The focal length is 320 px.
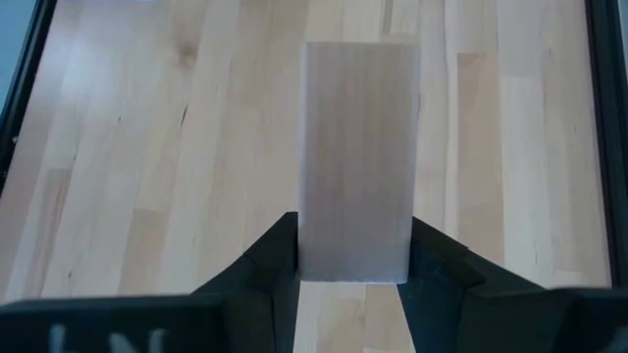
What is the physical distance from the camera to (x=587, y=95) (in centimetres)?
36.1

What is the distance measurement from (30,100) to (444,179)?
555 mm

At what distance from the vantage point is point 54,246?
1.278 ft

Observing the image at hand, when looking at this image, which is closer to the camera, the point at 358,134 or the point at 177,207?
the point at 358,134

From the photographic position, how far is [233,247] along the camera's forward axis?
1.206 feet

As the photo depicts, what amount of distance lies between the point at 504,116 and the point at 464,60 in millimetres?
83

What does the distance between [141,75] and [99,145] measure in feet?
0.352

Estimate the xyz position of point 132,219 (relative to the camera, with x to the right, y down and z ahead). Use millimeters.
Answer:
(-220, 50, 387)

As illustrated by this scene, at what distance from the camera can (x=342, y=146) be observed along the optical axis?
86 mm

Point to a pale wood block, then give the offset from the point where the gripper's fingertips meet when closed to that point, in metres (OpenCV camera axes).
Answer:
(355,156), offset (0.001, -0.024, -0.023)

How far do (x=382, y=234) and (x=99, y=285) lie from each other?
411 millimetres

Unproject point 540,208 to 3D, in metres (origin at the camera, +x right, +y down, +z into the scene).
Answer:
(0.246, 0.033, 0.342)

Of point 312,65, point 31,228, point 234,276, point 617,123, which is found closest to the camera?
point 234,276

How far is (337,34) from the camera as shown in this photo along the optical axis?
41.0 cm

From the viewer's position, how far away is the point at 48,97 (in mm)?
433

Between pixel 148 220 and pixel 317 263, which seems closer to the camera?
pixel 317 263

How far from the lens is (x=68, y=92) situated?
0.432m

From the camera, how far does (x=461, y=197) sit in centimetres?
35.3
